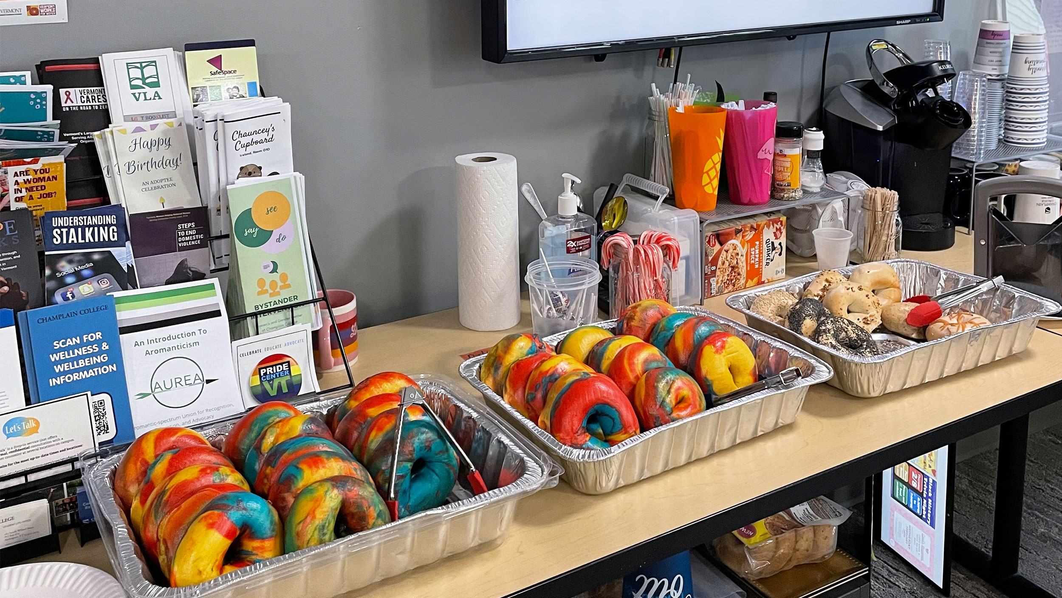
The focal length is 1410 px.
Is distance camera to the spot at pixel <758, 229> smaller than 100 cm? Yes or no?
No.
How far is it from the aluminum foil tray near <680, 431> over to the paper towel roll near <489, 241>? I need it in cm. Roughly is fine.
56
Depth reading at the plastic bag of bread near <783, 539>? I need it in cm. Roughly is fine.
251
